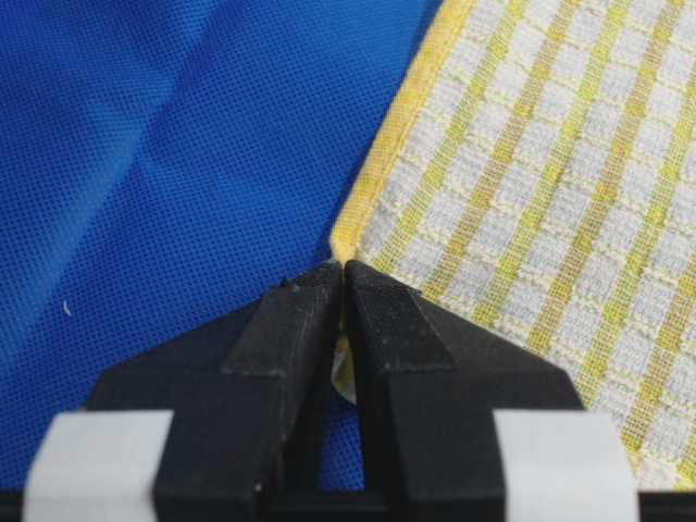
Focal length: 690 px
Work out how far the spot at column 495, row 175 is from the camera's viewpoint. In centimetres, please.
around 17 centimetres
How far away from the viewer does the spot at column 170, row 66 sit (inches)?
around 7 inches
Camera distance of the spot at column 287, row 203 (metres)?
around 0.17 metres
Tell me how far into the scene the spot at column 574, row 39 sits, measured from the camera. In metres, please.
around 0.18 metres
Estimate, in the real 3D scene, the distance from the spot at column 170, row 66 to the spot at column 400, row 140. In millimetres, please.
around 65 millimetres
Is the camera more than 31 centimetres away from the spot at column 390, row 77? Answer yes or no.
no
